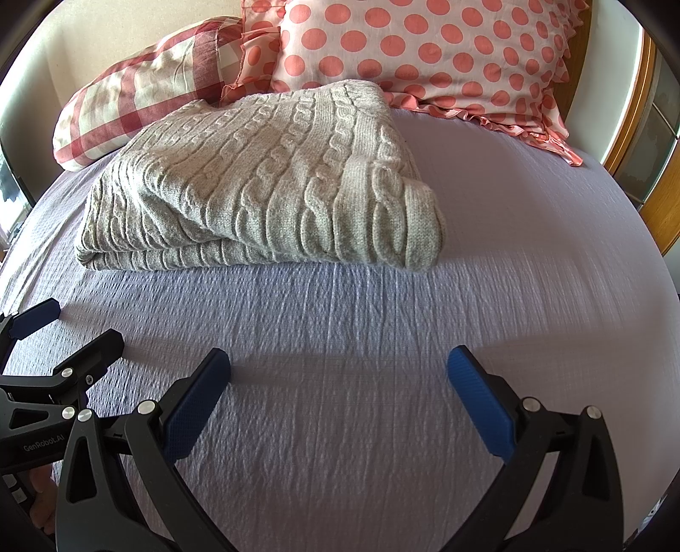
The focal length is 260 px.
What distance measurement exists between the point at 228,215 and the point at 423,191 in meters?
0.08

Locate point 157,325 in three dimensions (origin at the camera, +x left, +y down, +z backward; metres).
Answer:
(0.101, 0.027, -0.119)

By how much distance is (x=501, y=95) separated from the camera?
0.24m

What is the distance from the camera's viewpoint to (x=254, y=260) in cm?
13.6

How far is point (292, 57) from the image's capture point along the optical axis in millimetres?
225

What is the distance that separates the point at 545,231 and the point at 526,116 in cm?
25.6

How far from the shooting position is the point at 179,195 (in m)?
0.09

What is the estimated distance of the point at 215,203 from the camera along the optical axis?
9.6 centimetres

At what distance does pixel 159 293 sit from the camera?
13.0 cm

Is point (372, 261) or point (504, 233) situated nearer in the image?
point (372, 261)

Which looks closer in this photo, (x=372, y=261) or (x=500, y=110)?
(x=372, y=261)

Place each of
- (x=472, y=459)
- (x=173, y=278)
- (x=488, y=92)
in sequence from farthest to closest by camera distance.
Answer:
(x=488, y=92)
(x=173, y=278)
(x=472, y=459)

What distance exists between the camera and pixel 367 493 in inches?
3.08

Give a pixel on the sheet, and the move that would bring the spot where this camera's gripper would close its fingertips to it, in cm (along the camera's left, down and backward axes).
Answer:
(531, 238), offset (-14.4, -6.6, -2.7)

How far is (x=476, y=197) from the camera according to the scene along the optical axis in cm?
17.7

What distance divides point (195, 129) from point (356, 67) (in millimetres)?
206

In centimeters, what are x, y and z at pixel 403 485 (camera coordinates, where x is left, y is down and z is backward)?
(-2.6, 8.5, -8.0)

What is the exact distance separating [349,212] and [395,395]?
0.253ft
